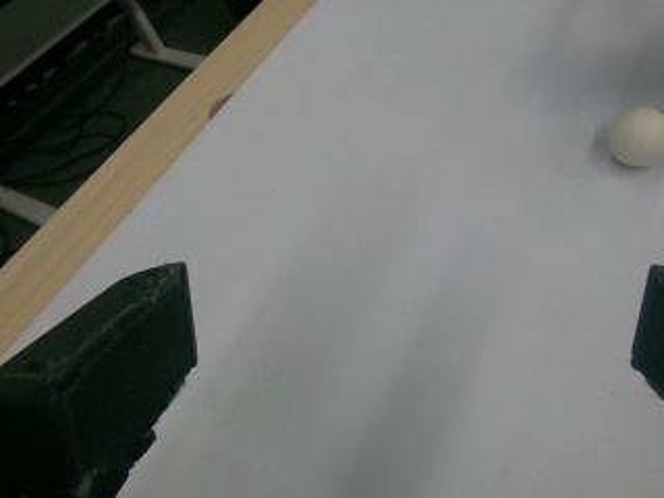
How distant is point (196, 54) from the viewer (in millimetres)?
1762

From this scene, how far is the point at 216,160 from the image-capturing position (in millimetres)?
402

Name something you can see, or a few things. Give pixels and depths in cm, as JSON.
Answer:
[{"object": "ball", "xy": [642, 135], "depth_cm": 27.8}]

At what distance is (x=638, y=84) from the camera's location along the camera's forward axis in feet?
1.13

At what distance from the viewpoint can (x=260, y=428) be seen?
0.890ft

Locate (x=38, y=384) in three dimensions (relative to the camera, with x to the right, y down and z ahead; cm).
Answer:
(-3.4, 1.6, 5.5)

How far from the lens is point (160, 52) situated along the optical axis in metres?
1.79

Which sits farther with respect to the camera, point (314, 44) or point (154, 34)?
point (154, 34)

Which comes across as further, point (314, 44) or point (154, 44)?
point (154, 44)

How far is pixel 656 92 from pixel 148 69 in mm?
1833

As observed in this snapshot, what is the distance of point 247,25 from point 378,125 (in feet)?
0.88

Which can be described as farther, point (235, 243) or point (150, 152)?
point (150, 152)

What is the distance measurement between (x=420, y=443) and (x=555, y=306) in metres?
0.12

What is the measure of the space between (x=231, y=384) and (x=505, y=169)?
0.806 feet

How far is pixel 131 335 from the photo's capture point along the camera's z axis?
6.9cm

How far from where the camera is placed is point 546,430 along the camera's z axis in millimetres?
233

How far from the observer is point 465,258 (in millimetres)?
299

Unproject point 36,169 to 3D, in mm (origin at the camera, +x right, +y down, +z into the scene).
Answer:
(-993, -270, 1612)
